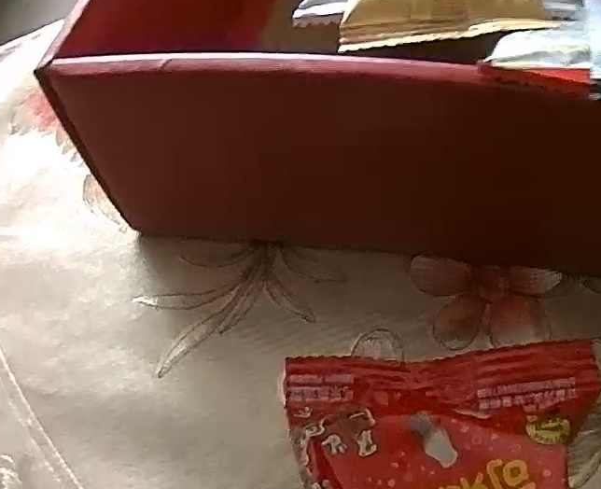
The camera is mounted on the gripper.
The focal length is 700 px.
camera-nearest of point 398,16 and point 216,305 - point 398,16
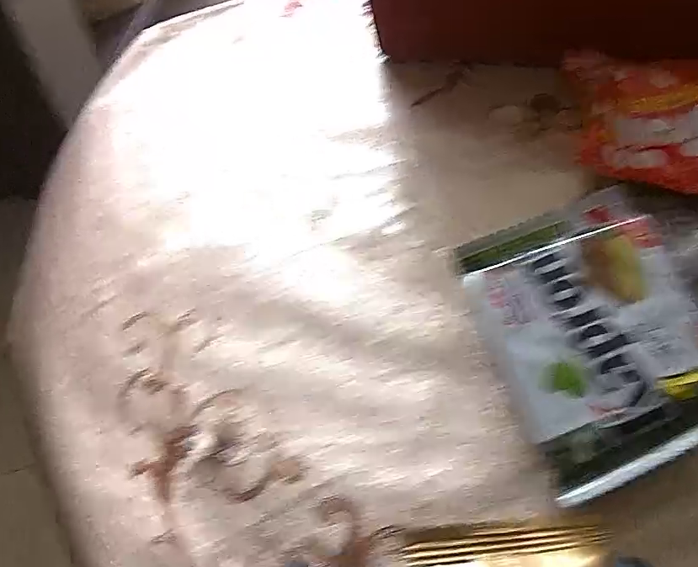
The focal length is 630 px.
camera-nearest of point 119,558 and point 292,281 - point 119,558
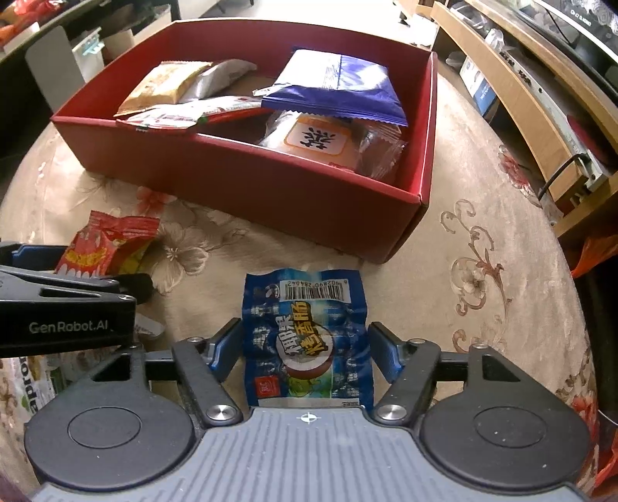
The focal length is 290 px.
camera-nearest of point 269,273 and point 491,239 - point 269,273
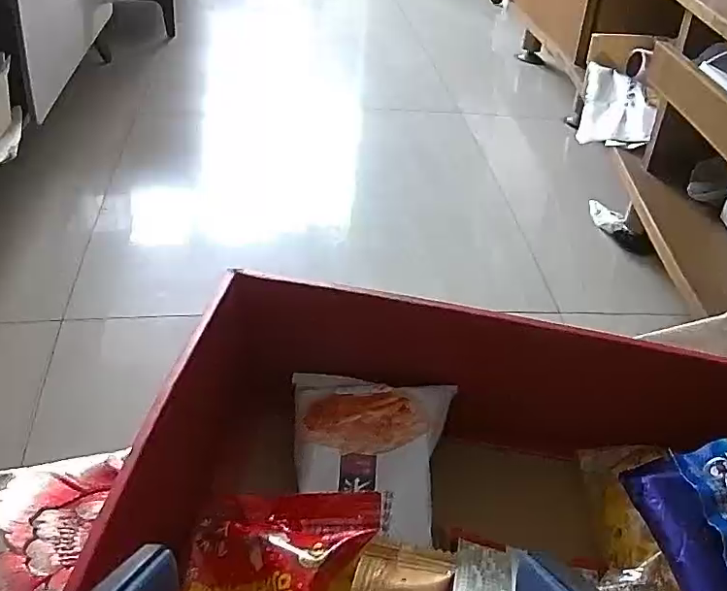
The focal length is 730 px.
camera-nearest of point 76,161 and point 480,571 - point 480,571
